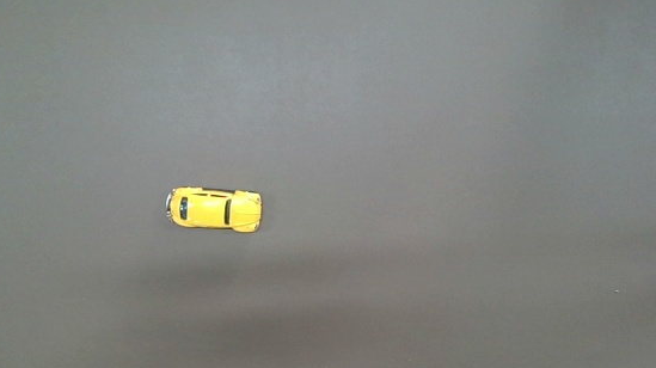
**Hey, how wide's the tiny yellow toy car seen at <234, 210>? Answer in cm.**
roughly 4.6 cm

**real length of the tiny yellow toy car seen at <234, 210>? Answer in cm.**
roughly 11.0 cm

